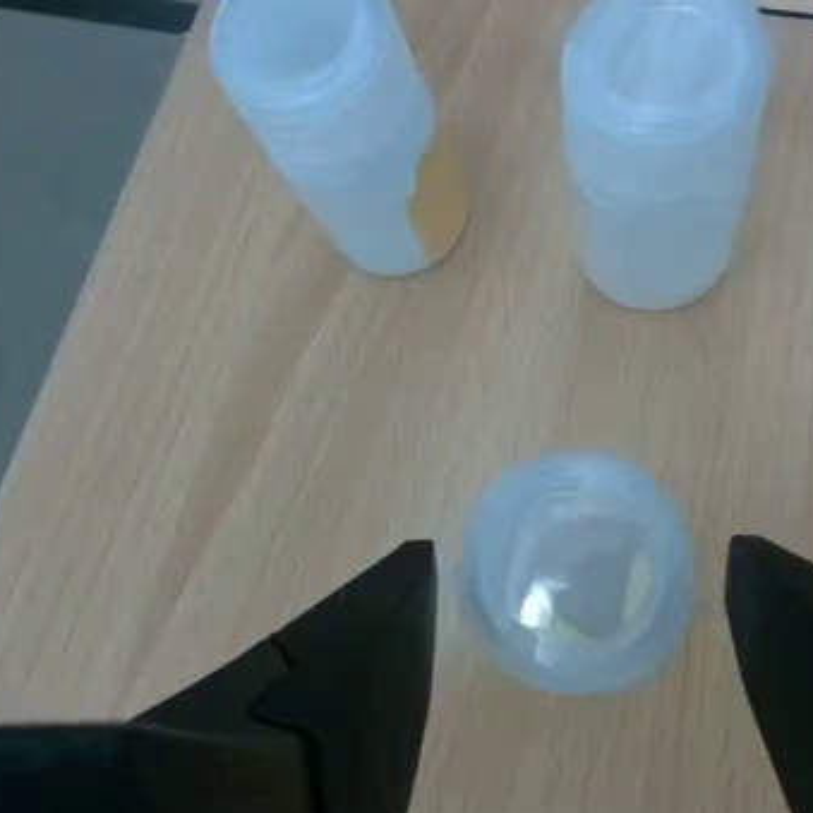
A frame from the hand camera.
**Looking at the image, how far left or right of the fingertips is the board at pixel (214, 432)? (in centimeters)**
left by 7.6

**Quick check: fingertips to the board at pixel (214, 432), along the approach axis, how far? (in centimeters) Just the number.**
6.8

